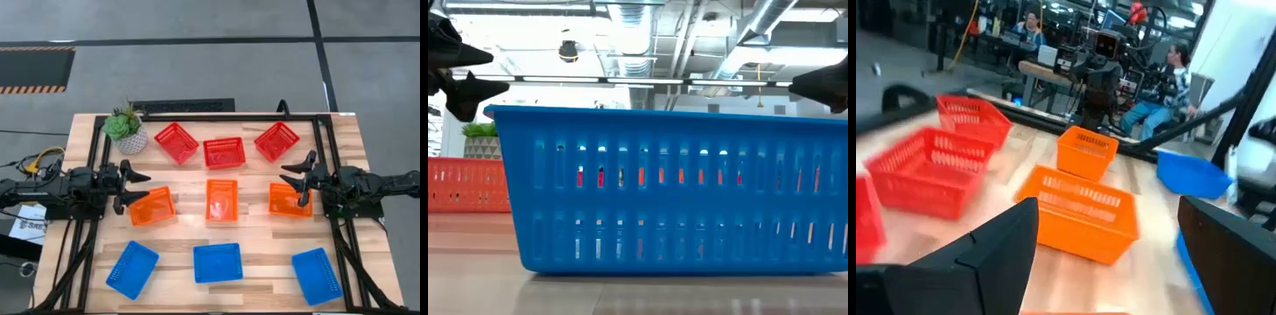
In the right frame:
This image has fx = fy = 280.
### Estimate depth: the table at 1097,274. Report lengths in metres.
Approx. 0.322m

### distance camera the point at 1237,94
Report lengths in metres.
Approx. 0.698m

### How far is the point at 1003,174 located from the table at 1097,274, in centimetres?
Approx. 24.6cm

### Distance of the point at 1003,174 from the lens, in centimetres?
Approx. 49.1cm

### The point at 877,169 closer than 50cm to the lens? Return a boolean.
True

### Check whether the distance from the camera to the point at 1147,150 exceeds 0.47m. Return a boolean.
True

